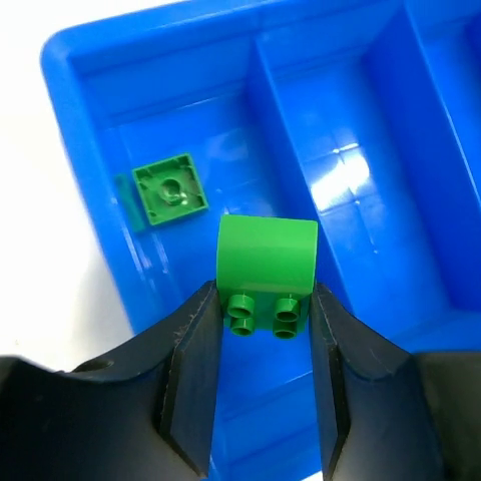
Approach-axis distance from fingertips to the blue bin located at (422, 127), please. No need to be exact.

111 millimetres

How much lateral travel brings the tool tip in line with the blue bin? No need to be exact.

right by 87 millimetres

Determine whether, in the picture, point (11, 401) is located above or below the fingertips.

below

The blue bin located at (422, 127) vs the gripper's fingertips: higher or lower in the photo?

higher

